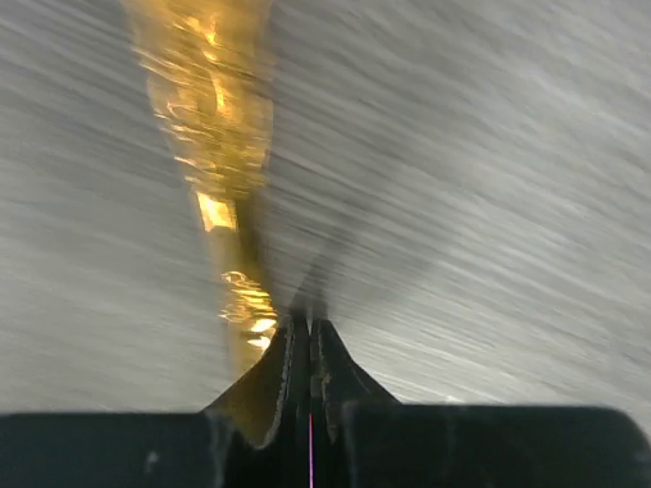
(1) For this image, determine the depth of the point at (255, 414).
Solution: 7.5 cm
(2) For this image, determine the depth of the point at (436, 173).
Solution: 11.8 cm
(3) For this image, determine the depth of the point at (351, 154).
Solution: 11.6 cm
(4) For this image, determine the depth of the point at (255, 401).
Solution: 8.2 cm
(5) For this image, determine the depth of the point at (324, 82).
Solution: 10.6 cm
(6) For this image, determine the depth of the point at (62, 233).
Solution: 13.6 cm
